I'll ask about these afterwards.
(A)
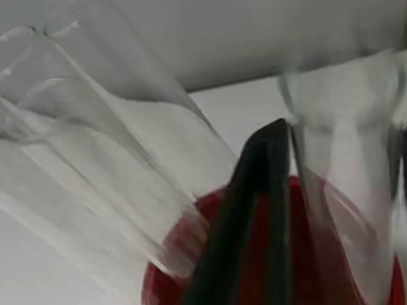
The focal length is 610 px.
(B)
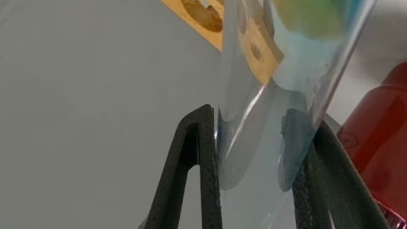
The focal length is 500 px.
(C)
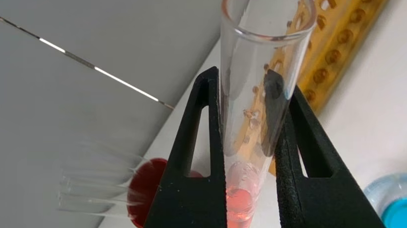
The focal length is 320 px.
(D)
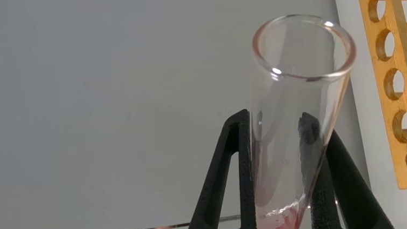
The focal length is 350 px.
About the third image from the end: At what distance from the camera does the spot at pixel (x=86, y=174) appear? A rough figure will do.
roughly 396 millimeters

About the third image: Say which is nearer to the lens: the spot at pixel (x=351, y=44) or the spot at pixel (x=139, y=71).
the spot at pixel (x=351, y=44)

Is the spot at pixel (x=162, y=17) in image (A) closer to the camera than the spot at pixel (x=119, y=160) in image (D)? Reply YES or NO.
YES

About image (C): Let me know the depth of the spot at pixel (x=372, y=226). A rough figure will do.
roughly 69 millimeters

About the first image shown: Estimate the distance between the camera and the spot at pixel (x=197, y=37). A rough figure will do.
roughly 306 millimeters

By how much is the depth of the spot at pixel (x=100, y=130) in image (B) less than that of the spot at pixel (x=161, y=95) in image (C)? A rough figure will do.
118 millimeters

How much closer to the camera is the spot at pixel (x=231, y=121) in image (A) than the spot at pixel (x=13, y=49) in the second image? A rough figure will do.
81 millimeters

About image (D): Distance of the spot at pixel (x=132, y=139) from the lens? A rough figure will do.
roughly 420 millimeters

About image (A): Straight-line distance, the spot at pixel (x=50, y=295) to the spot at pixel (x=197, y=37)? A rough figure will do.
roughly 143 millimeters

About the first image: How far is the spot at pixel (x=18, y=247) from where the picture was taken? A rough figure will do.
roughly 322 millimeters

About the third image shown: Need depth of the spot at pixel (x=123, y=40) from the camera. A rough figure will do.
roughly 435 millimeters

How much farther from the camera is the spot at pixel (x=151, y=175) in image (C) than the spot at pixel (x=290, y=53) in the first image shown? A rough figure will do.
93 millimeters

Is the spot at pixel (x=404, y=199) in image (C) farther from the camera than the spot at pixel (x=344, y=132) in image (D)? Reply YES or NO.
NO

